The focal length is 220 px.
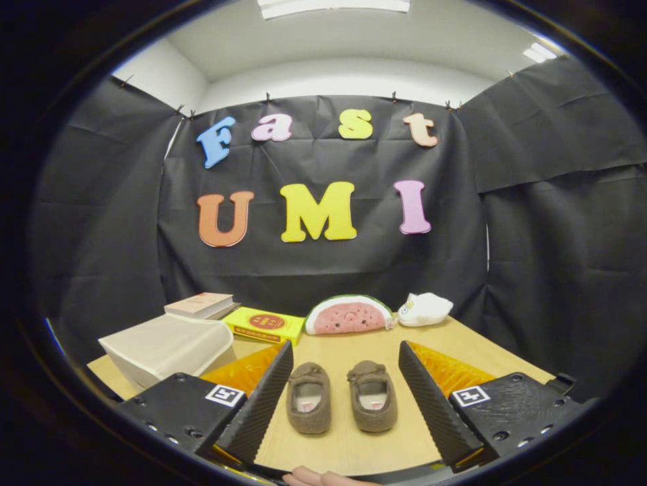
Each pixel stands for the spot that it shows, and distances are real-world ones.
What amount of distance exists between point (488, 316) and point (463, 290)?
26.2 centimetres

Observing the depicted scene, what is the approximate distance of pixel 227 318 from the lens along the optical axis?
2.205 feet

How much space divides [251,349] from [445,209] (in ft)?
3.755

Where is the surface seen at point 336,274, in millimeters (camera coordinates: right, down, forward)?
(60, 171, 1025)

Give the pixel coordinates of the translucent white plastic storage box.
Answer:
(168, 347)

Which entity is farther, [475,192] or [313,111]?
[313,111]

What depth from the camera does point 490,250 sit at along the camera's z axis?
933mm

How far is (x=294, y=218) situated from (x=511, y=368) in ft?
3.578

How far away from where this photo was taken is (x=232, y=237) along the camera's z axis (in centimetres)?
106.8

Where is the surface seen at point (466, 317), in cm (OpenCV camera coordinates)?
(79.0, 49.0, 96.6)

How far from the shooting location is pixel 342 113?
1102 millimetres

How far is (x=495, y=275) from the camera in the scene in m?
0.884

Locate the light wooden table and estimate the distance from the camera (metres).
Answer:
[490, 358], 0.352 metres

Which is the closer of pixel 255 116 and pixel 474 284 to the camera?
pixel 474 284

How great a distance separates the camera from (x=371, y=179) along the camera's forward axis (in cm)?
106.0

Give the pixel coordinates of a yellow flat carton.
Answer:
(265, 324)

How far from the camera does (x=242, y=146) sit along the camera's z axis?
111.2 centimetres

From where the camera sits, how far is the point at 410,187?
103.4 centimetres

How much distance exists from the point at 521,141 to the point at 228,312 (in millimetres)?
1592
